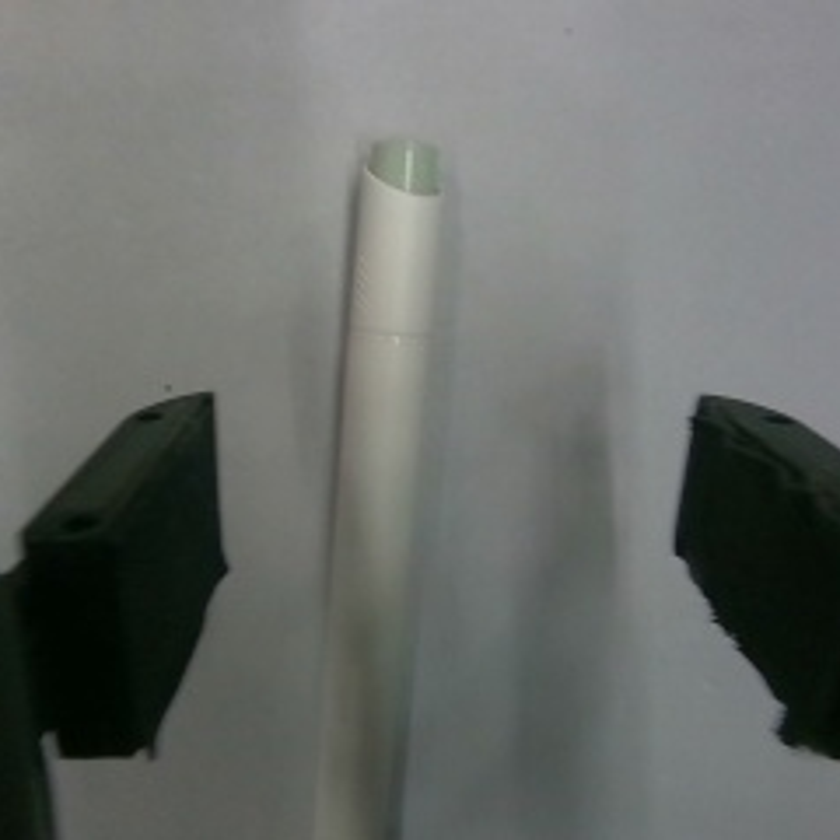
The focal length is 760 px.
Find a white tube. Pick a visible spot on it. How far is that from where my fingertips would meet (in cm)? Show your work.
Where the fingertips would meet: pixel (446, 471), depth ≈ 11.4 cm
White tube: pixel (379, 470), depth ≈ 12.5 cm
Forward = object depth - fingertip depth = 12.5 - 11.4 = 1.1 cm
Right of the fingertips ≈ -1.0 cm
Down from the fingertips ≈ 0.1 cm
Total distance = sqrt(forward^2 + right^2 + down^2) = sqrt(1.1^2 + (-1.0)^2 + 0.1^2) = 1.5 cm
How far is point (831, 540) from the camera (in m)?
0.070
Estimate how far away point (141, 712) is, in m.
0.072
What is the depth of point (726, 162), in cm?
12.4
